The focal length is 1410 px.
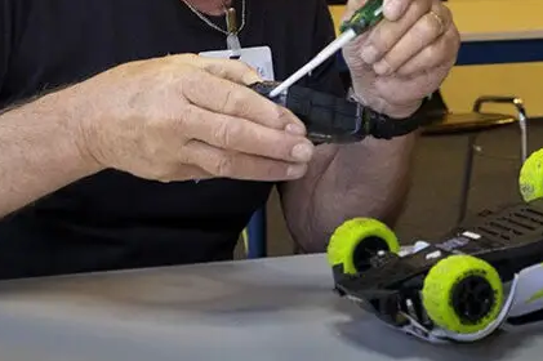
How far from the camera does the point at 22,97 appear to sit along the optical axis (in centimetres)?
167

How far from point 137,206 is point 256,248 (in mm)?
1329

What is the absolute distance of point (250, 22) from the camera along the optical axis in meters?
1.82

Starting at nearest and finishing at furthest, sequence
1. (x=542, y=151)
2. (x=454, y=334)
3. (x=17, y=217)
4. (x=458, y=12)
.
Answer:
(x=454, y=334)
(x=542, y=151)
(x=17, y=217)
(x=458, y=12)

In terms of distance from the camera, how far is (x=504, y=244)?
4.00 feet

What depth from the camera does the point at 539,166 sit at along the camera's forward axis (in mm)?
1385

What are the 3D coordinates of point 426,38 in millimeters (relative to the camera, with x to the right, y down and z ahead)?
(160, -148, 1455)

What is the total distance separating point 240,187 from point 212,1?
0.79 feet

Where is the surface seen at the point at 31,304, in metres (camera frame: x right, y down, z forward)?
(-0.23, 0.12, 1.40)

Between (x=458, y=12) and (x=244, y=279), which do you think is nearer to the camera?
(x=244, y=279)

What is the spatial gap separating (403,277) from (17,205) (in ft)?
1.30

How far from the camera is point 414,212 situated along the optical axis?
190 inches

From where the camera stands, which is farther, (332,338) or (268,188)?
(268,188)

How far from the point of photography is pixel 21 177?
1.34 m

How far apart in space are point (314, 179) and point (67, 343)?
0.59 metres

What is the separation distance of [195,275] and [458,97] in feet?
16.4

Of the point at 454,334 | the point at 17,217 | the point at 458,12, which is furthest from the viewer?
the point at 458,12

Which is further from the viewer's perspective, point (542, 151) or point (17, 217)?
point (17, 217)

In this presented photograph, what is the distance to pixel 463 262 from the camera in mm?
1162

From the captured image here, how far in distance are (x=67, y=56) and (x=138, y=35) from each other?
3.5 inches

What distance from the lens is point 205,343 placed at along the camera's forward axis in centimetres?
127

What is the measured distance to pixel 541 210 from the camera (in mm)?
1289

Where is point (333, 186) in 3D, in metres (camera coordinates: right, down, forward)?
(0.08, 0.01, 1.77)
